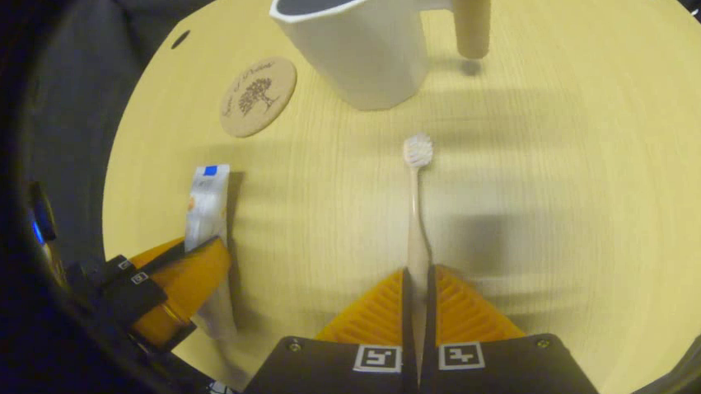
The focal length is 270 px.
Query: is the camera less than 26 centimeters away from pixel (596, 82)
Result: Yes.
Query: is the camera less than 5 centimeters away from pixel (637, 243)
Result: No.
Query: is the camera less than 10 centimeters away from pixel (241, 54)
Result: No.
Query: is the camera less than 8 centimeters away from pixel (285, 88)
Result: No.
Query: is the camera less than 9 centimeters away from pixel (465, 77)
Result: No.
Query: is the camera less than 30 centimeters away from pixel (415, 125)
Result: Yes.
